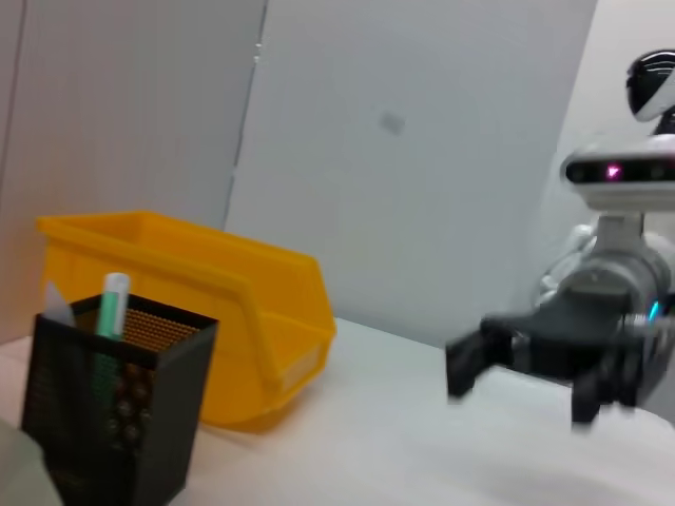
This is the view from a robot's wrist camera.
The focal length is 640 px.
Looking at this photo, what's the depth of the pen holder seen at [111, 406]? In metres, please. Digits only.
0.33

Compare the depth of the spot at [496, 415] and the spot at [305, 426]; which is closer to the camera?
spot at [305, 426]

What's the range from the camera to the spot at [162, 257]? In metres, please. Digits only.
0.47

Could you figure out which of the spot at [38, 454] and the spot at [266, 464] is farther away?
spot at [266, 464]

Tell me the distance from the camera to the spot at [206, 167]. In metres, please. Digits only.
0.81

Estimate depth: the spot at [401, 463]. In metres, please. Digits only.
0.50

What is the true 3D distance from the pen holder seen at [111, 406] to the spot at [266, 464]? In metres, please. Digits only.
0.16

